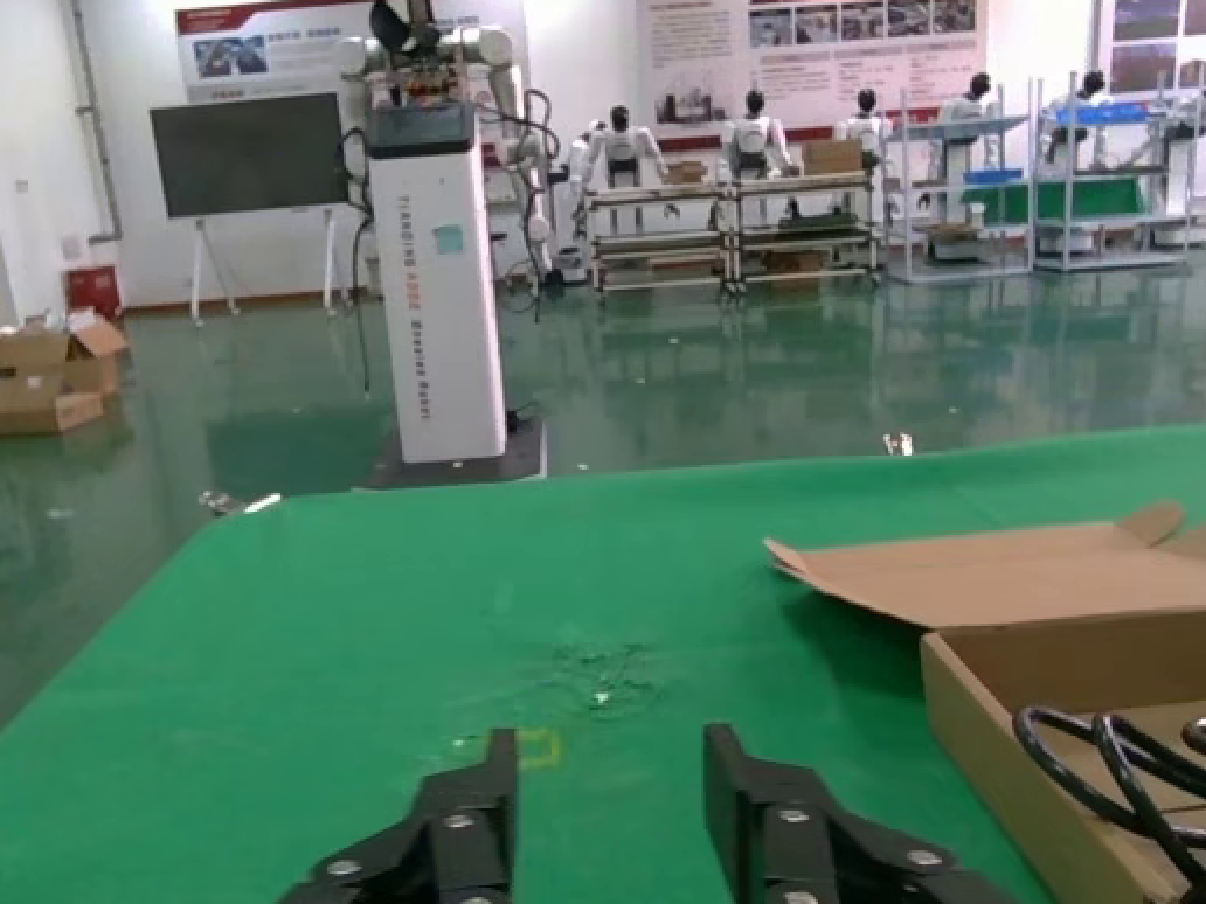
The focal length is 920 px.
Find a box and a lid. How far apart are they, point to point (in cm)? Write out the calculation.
Box: pixel (823, 160), depth ≈ 585.9 cm
Lid: pixel (1073, 571), depth ≈ 60.7 cm
Gap in the image plane ≈ 224.6 cm
Depth gap = 585.9 − 60.7 = 525.2 cm
Total distance = √(gap in the image plane² + depth gap²) = √(224.6² + 525.2²) = 571.2 cm
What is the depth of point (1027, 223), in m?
5.728
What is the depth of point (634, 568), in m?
0.700
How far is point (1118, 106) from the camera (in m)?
5.751
